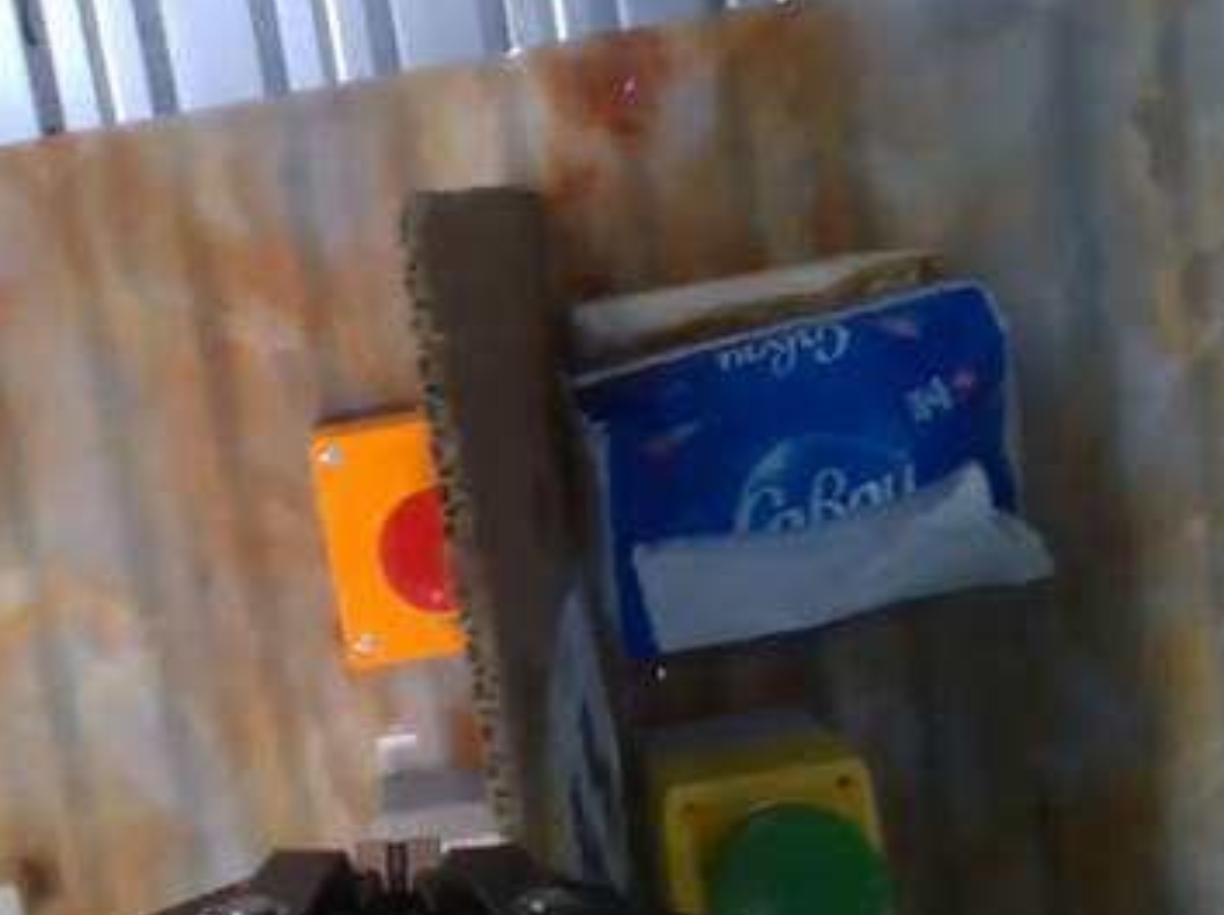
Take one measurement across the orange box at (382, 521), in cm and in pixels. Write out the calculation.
Actual size ≈ 8.0 cm
Endpoints: (366, 422), (405, 661)
Size in pixels = √((405 - 366)² + (661 - 422)²) = 242 px
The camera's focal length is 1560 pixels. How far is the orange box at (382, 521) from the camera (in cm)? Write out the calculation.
Distance = focal length · actual size / size in pixels = 1560 · 8.0 / 242 = 51.6 cm
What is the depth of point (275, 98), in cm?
55.3
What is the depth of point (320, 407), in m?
0.568
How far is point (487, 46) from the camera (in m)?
0.558
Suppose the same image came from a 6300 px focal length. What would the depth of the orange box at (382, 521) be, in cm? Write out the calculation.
Distance = focal length · actual size / size in pixels = 6300 · 8.0 / 242 = 208.3 cm
